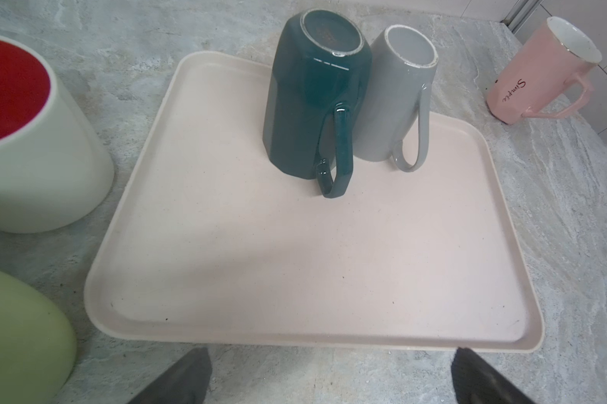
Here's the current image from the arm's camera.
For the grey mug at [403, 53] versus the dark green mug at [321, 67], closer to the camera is the dark green mug.
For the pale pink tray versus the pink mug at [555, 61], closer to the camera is the pale pink tray.
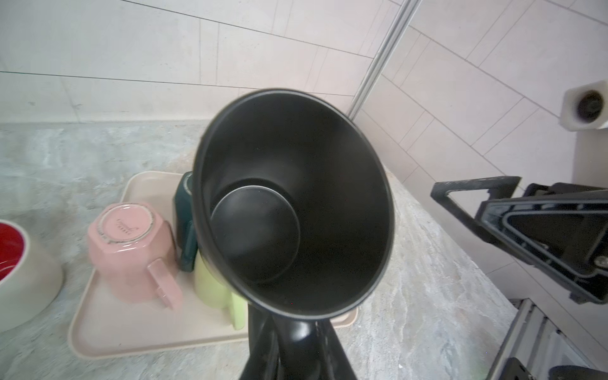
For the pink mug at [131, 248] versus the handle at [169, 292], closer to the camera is the pink mug.
